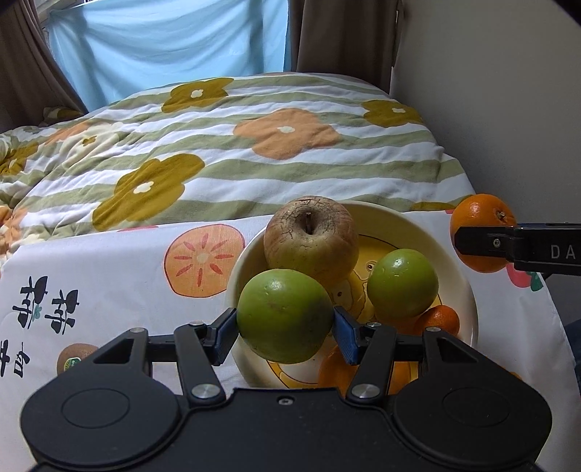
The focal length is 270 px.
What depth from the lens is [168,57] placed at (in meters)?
1.028

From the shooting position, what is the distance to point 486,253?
0.397 feet

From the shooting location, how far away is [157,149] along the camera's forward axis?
67.7cm

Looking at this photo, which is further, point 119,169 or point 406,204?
point 119,169

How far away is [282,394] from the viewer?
6.2 centimetres

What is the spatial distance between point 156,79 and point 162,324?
144.6 centimetres

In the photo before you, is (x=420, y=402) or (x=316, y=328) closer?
(x=420, y=402)

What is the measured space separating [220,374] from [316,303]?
0.365ft

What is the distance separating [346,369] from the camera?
145 mm

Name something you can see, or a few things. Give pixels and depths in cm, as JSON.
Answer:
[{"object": "green-striped floral quilt", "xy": [254, 145], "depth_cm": 66.0}, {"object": "green fruit", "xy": [285, 321], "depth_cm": 12.0}, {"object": "cream bowl", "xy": [469, 291], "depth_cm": 18.9}, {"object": "brownish apple", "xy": [310, 238], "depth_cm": 18.1}, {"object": "white fruit-print cloth", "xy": [109, 276], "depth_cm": 23.4}]

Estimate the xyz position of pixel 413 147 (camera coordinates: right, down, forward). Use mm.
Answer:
(347, -283, 640)

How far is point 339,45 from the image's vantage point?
99.8 cm

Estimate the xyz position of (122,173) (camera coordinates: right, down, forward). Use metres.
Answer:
(-0.457, -0.219, 0.635)

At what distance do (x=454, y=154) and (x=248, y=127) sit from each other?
746 mm

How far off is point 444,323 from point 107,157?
3.043 ft

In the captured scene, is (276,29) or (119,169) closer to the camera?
(119,169)

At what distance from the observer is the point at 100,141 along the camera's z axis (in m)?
0.725

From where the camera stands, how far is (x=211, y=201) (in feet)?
1.748
